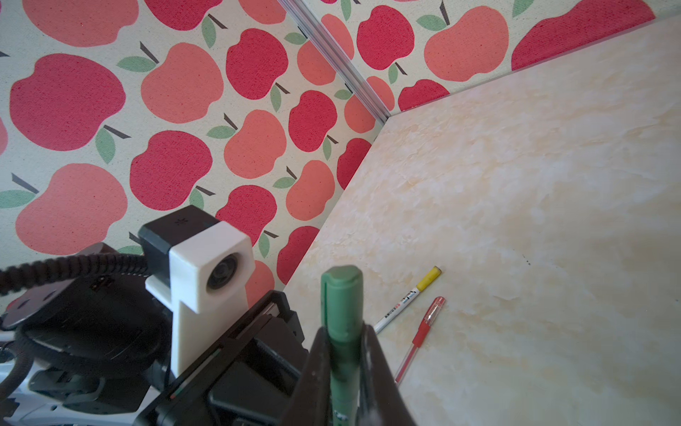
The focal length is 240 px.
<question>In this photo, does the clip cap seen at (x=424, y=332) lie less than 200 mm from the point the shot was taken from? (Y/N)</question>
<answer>N</answer>
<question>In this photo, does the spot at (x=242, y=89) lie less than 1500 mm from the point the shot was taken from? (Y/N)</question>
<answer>Y</answer>
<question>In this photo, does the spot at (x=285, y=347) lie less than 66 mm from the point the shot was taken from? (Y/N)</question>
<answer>N</answer>
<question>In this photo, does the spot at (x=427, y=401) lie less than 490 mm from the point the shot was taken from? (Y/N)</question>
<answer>Y</answer>
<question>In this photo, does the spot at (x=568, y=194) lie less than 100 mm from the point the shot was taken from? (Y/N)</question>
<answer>N</answer>
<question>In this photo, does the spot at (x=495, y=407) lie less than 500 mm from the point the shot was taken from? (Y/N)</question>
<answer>Y</answer>
